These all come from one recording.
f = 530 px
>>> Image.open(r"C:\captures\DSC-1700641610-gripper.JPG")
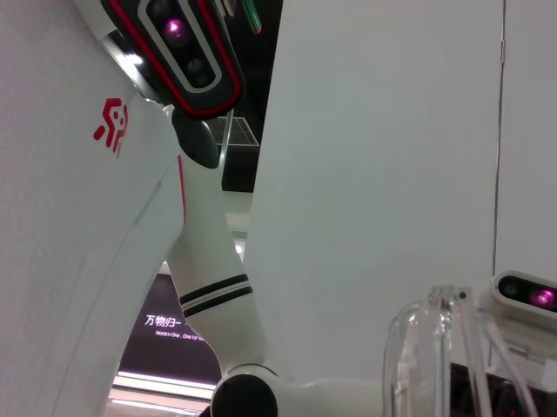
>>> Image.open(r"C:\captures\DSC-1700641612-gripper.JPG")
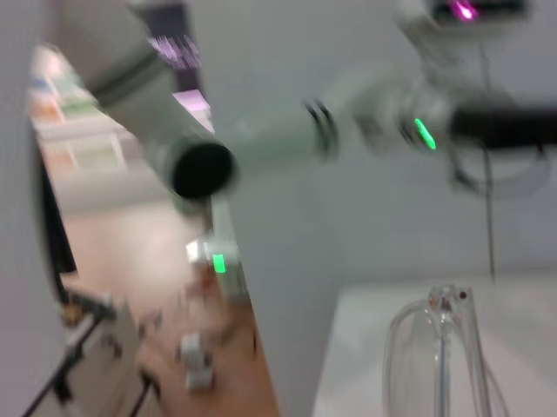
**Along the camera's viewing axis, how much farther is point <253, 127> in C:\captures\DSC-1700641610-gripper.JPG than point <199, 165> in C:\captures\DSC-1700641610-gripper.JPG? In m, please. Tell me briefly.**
2.973 m farther.

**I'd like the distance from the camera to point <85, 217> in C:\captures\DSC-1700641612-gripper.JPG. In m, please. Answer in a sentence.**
I'd say 3.919 m.

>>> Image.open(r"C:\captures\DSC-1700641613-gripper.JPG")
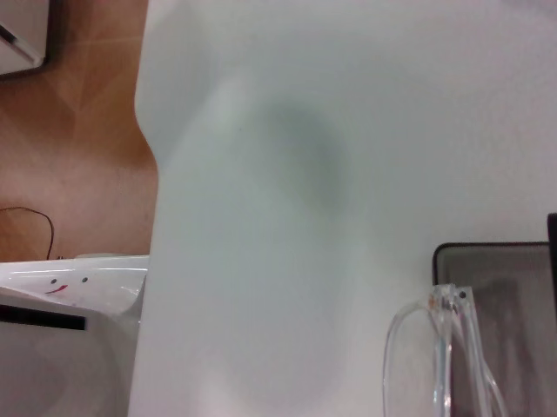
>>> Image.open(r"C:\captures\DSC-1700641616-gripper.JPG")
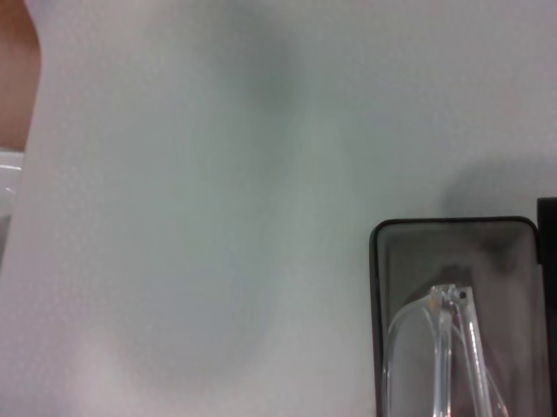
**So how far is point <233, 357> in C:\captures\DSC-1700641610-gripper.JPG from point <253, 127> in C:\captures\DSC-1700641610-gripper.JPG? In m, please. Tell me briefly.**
Straight line: 3.015 m.

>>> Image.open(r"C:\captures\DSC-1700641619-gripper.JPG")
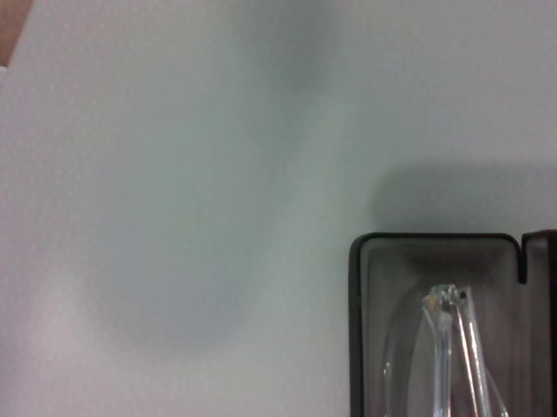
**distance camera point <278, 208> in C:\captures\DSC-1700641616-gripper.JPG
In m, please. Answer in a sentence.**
It's roughly 0.235 m from the lens.

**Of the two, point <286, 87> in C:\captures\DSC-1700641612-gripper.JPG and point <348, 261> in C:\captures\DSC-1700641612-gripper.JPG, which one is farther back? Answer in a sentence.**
Point <348, 261> in C:\captures\DSC-1700641612-gripper.JPG is deeper.

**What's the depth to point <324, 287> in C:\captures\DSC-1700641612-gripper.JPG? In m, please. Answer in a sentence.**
That's 0.831 m.

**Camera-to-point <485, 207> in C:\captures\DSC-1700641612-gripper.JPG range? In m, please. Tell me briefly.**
Looks like 0.759 m.

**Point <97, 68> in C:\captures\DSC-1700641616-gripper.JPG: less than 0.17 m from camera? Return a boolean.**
False

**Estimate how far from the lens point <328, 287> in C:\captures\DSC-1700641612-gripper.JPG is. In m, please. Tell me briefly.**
Approximately 0.830 m.

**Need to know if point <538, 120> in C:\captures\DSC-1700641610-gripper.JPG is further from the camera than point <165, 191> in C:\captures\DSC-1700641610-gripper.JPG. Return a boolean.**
True

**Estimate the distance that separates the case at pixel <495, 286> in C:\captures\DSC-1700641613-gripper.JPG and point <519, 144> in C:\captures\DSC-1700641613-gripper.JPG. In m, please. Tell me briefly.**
Somewhere around 0.083 m.

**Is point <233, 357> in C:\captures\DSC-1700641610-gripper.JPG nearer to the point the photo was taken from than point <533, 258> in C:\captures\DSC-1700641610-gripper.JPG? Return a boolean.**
True

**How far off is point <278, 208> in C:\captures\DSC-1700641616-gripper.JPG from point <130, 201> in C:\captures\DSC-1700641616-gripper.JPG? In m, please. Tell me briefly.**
Close to 0.066 m.

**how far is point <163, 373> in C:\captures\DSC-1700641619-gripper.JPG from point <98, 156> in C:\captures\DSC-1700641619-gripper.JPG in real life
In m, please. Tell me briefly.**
Best guess: 0.089 m.

